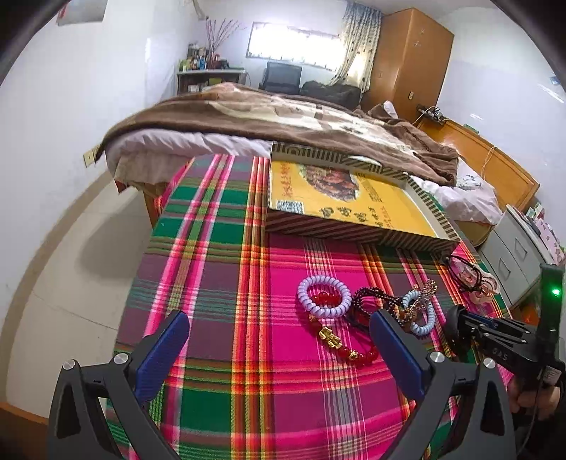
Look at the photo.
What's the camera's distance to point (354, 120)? Around 1356 millimeters.
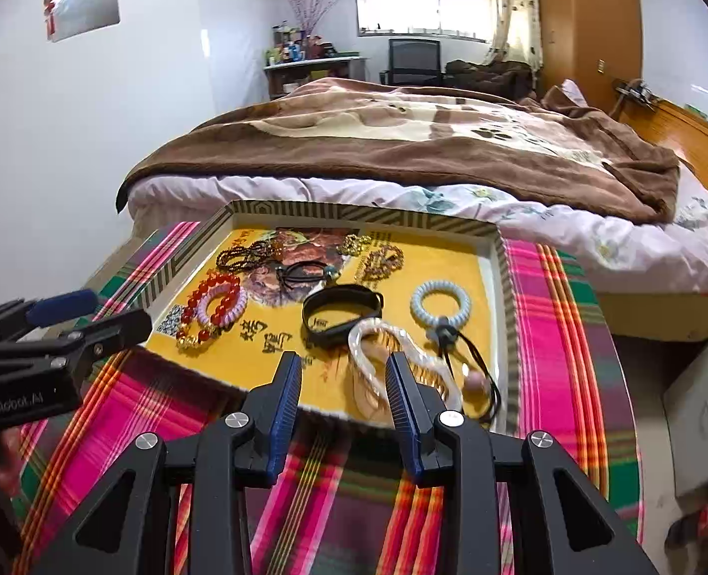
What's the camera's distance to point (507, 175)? Around 603 millimeters.
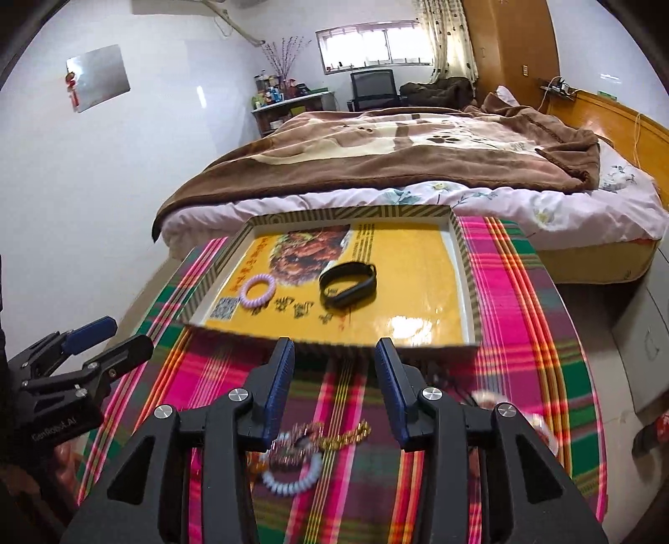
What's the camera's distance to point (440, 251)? Around 314 millimeters.
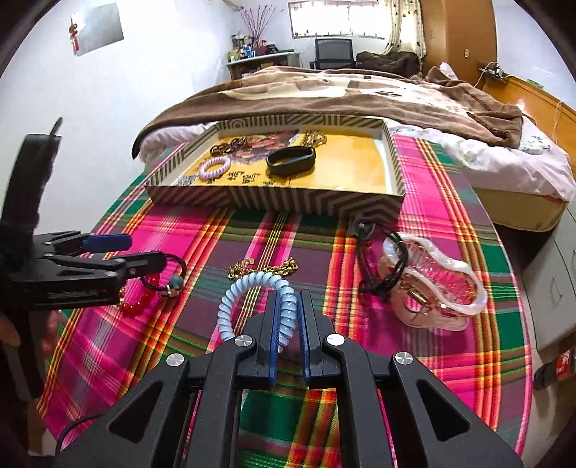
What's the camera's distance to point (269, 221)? Around 226 millimeters.
